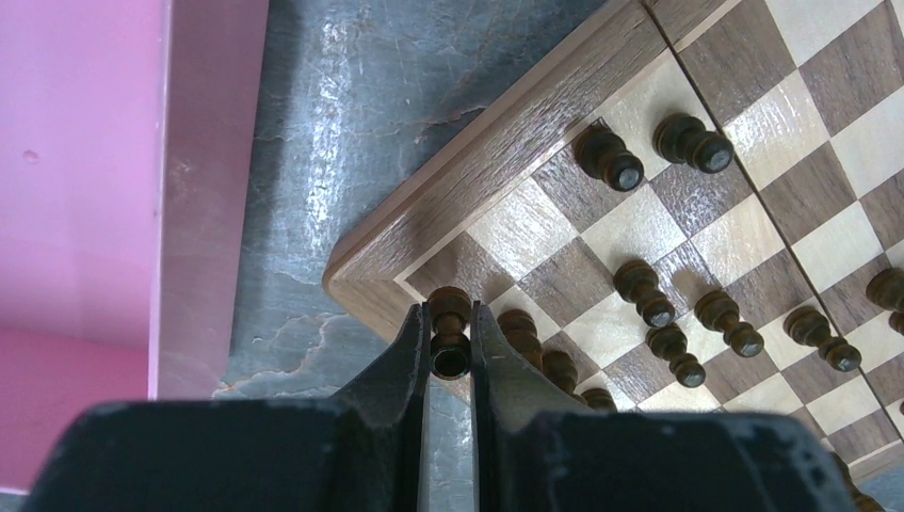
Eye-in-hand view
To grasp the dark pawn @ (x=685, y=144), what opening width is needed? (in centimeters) It measures about 1.4 centimeters.
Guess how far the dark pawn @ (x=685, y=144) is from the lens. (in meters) Somewhere near 0.140 meters.
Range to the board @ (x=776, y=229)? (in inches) Roughly 6.9 inches from the viewpoint.
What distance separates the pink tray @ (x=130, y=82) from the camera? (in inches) Roughly 6.1 inches from the viewpoint.
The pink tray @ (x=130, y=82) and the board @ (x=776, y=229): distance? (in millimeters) ~239 millimeters
